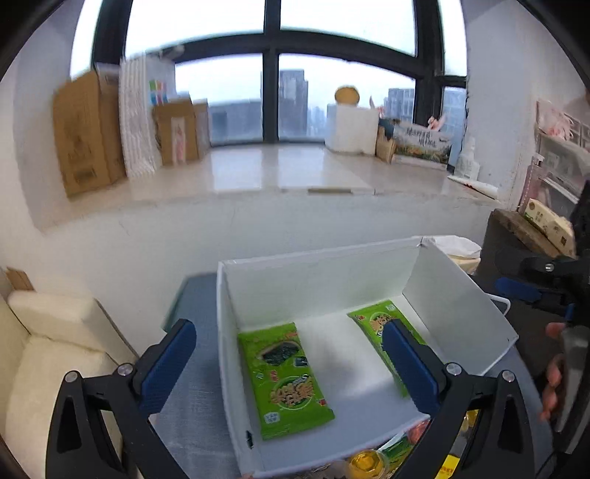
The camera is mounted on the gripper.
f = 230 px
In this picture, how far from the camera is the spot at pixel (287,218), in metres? About 0.431 metres
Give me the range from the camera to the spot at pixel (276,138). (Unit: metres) About 0.842 metres
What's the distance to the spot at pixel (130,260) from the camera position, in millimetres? About 428 millimetres
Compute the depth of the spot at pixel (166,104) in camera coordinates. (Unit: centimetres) About 48.1 centimetres
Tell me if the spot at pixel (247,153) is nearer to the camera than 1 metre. Yep
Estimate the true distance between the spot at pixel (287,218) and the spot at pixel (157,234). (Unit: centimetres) About 26.8 centimetres
